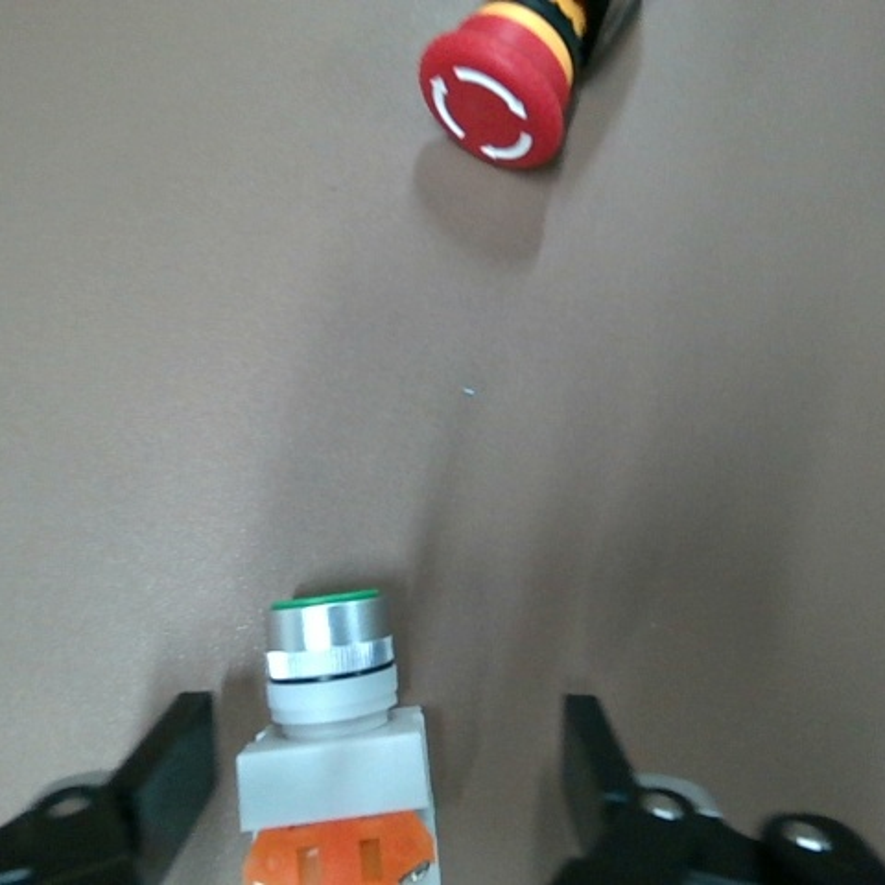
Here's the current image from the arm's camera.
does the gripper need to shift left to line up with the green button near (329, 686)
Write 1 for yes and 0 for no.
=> 1
